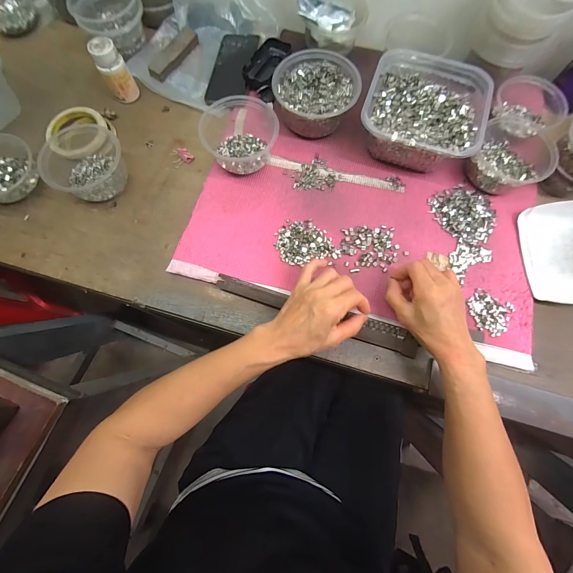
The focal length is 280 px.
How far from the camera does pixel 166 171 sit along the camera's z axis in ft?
1.552

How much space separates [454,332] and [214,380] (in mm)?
277

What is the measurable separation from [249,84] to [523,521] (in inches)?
27.49

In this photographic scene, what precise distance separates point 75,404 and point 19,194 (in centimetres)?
34.3

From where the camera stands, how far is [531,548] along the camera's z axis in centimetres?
26.1

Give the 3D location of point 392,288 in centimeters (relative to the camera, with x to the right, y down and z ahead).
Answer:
(13.9, 0.2, 37.0)

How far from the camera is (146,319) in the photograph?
0.911m

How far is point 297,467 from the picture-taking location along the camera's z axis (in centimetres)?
47.3

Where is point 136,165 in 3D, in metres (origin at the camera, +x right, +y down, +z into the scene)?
(-0.254, -0.205, 0.474)

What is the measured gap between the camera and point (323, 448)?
19.70 inches

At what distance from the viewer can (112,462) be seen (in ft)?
0.888

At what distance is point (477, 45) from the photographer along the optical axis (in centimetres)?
47.1

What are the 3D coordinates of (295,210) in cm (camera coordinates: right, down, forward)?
(1.4, -12.0, 44.4)

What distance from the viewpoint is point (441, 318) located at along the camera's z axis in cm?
31.9

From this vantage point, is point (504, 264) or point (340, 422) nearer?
point (504, 264)

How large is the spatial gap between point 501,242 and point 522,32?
1.038 ft

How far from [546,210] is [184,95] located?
2.071 feet

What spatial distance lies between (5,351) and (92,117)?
0.492 meters

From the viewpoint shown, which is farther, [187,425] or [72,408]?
[72,408]

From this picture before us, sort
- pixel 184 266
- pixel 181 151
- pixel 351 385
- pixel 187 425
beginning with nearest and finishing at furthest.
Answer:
pixel 187 425 → pixel 184 266 → pixel 181 151 → pixel 351 385

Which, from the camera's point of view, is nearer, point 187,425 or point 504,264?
point 187,425

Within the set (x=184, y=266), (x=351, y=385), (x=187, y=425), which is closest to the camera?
(x=187, y=425)

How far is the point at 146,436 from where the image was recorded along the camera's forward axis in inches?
11.86
